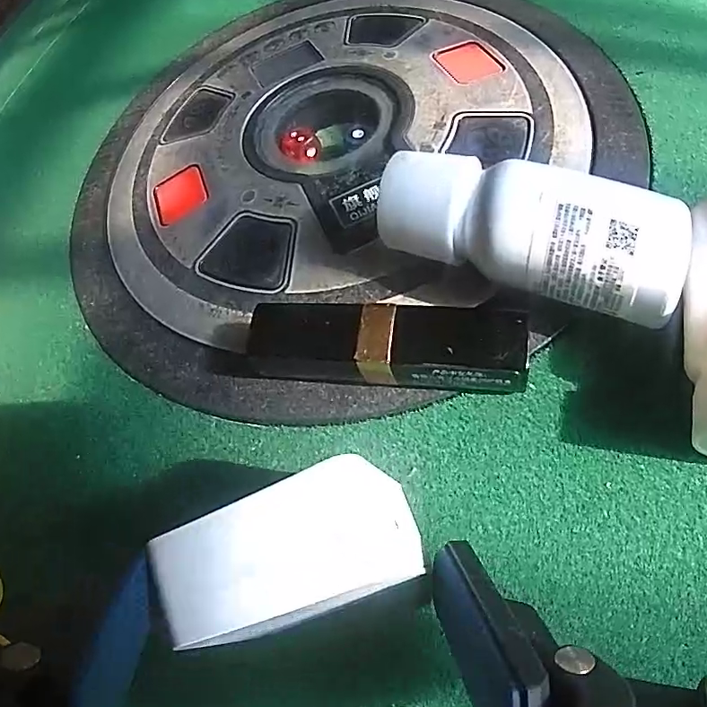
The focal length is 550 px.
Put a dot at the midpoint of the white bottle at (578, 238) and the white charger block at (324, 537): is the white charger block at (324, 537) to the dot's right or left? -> Left
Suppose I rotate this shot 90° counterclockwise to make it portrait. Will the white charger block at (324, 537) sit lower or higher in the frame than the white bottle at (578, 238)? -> Lower
